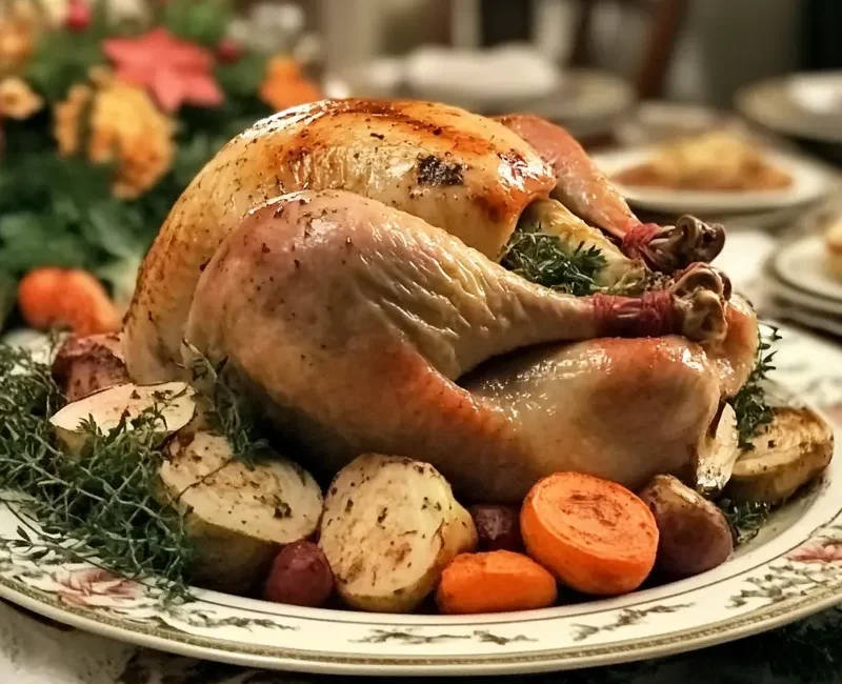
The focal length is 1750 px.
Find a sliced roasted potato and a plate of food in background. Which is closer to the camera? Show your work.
Sliced roasted potato: at (238, 508), depth ≈ 85.6 cm
Plate of food in background: at (713, 176), depth ≈ 164.1 cm
Compare the depths: 85.6 < 164.1
Closer to the camera: sliced roasted potato
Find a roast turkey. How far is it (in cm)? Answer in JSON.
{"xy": [434, 300], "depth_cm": 87.9}
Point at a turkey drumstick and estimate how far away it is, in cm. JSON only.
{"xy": [401, 334], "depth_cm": 87.1}
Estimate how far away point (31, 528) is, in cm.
87.9
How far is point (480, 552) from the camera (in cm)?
85.0
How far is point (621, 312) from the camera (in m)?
0.903
